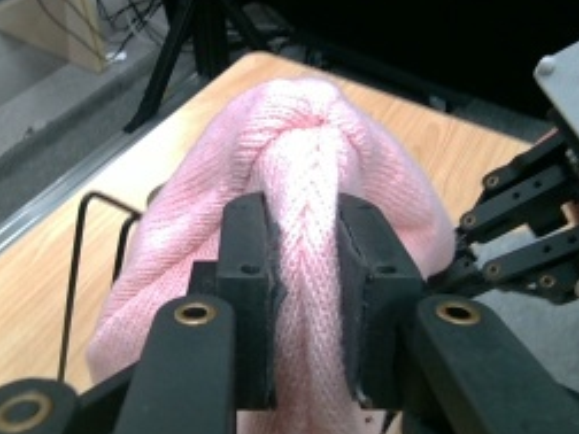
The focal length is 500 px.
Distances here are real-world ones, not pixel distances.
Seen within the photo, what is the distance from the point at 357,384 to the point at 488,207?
0.187 meters

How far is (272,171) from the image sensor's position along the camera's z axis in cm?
10.1

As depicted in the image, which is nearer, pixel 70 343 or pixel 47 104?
pixel 70 343

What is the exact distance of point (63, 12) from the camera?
1418 millimetres

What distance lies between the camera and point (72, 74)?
1.576m

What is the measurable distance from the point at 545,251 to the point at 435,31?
1.157 metres

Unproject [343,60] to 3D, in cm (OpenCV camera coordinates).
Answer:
(15.5, -46.1, 148.1)

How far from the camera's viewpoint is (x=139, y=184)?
0.464 m

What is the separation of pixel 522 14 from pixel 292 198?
3.987ft

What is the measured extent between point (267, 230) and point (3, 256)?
39.8cm

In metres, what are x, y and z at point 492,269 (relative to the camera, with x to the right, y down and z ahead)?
(0.092, 0.024, 0.236)

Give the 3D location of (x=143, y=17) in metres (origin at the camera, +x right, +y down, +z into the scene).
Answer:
(-0.537, -0.733, 1.769)

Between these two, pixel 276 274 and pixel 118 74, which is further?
pixel 118 74

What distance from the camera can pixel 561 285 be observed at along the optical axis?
0.719ft

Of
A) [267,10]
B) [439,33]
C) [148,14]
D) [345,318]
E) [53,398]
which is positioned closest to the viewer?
[53,398]

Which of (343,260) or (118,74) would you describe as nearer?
(343,260)

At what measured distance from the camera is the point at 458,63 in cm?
128.3

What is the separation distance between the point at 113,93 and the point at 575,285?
59.91 inches

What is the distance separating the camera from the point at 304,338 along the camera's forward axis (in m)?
0.088

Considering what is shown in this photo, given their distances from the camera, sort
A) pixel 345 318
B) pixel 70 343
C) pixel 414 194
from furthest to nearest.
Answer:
pixel 70 343 → pixel 414 194 → pixel 345 318

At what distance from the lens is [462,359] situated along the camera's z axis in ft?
0.208

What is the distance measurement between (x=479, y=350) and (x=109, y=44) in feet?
6.014

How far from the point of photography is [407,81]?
1.399m
